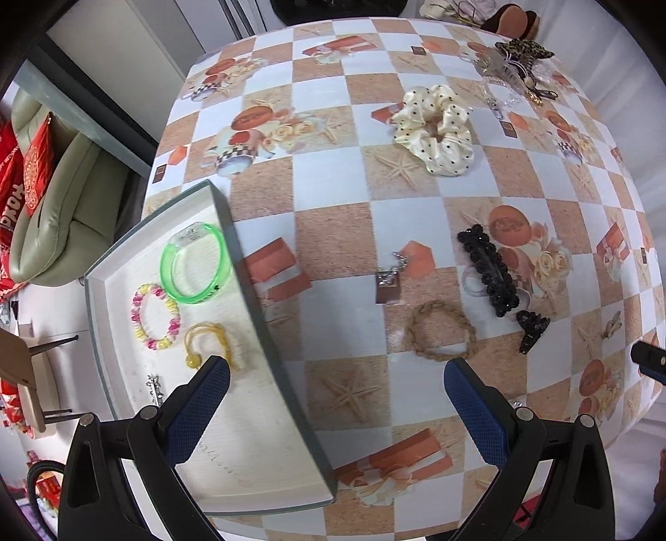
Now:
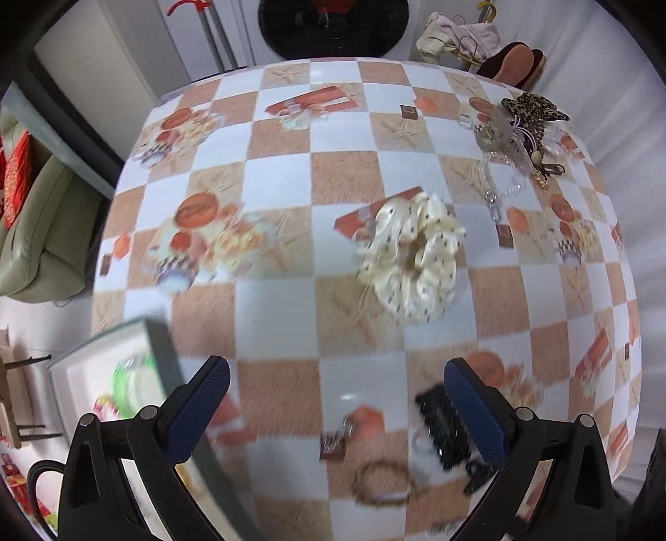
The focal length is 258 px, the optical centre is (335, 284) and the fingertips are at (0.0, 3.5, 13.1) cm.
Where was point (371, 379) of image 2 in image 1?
[416, 218]
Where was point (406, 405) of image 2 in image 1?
[451, 243]
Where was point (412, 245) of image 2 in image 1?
[434, 120]
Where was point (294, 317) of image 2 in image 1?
[345, 173]
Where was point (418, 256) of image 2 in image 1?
[439, 125]
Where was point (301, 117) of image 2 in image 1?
[333, 55]
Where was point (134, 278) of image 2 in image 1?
[191, 173]
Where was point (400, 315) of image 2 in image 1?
[433, 163]
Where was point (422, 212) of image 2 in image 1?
[437, 95]
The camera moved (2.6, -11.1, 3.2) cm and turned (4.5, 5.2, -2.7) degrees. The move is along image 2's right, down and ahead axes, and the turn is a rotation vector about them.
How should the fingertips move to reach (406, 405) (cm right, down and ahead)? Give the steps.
Match in image 1: (451, 243)
Lens distortion: too large to triangulate
Estimated depth ≈ 18.4 cm
Right of the camera ≈ 5.6 cm
Down from the camera ≈ 9.7 cm
Offset = (right, down, depth) - fingertips = (5.6, 9.7, 18.4) - (0.0, 3.5, 13.1) = (5.6, 6.2, 5.3) cm
Is that point where the fingertips would close? no
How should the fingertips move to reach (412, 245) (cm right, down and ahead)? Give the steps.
Match in image 1: (434, 120)
Lens distortion: too large to triangulate
Estimated depth ≈ 17.8 cm
Right of the camera ≈ 5.5 cm
Down from the camera ≈ -2.8 cm
Offset = (right, down, depth) - fingertips = (5.5, -2.8, 17.8) - (0.0, 3.5, 13.1) = (5.5, -6.3, 4.7) cm
Is that point where the fingertips would close? no
